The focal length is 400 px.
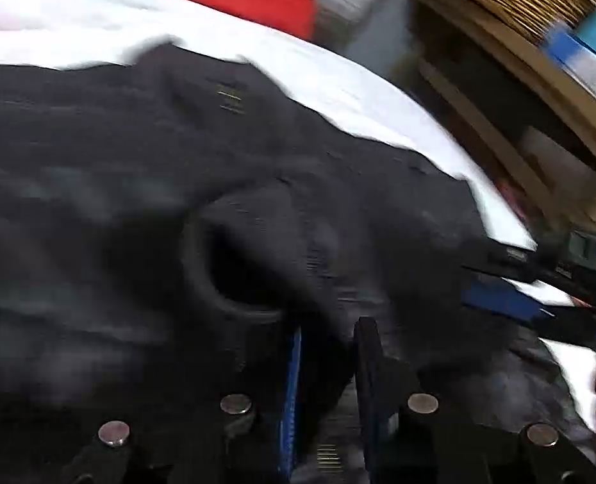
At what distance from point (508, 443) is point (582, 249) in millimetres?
141

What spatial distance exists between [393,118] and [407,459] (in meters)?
0.588

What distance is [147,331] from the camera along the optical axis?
0.157m

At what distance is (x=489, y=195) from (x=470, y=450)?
626mm

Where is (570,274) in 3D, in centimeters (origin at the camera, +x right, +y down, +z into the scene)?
(13.5, 1.8, 16.2)

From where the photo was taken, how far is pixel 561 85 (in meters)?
0.545

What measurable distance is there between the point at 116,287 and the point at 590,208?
0.801m

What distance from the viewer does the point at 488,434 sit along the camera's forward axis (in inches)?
2.63

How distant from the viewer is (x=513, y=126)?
860mm

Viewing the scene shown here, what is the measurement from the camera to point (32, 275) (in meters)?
0.140

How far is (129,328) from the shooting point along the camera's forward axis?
0.504ft

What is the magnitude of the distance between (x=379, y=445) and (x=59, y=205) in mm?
175

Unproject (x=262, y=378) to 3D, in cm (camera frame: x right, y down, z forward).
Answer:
(-0.9, 3.2, 8.9)

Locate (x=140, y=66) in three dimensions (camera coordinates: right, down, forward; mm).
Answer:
(-137, -148, 294)

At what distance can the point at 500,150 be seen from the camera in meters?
0.855

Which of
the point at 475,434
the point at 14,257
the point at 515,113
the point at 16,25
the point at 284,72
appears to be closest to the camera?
the point at 475,434

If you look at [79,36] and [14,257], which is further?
[79,36]

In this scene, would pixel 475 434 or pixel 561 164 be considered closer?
pixel 475 434

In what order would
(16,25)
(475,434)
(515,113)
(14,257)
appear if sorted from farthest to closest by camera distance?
(515,113) → (16,25) → (14,257) → (475,434)

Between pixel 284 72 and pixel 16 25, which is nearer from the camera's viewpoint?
pixel 16 25

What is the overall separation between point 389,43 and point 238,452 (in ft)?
3.916

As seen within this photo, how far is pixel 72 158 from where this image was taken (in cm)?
19.2

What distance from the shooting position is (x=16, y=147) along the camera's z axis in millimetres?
172
